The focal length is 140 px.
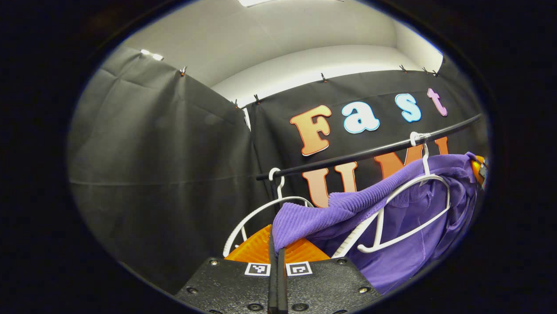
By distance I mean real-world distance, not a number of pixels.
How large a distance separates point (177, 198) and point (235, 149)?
436mm

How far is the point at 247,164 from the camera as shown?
2.539 feet

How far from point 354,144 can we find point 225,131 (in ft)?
2.279

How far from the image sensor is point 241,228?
0.716 ft

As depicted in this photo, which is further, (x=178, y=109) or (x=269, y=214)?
(x=269, y=214)

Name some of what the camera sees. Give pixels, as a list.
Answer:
- purple garment (392, 227)

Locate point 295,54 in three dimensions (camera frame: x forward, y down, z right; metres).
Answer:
(1.361, -1.509, 0.232)

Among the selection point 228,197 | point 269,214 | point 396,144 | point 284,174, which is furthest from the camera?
point 269,214

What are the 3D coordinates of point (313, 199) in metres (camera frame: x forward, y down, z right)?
(0.785, 0.285, 0.212)

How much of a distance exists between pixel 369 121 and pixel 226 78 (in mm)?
2054

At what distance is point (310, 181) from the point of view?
805 millimetres

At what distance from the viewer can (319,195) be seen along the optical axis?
2.550 ft

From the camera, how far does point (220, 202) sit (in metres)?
0.490

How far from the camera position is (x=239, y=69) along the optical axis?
1.653m

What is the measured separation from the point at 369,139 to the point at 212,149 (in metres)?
0.795

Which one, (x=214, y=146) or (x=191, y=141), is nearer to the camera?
(x=191, y=141)

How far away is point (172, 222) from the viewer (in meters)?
0.276

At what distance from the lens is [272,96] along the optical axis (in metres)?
0.933
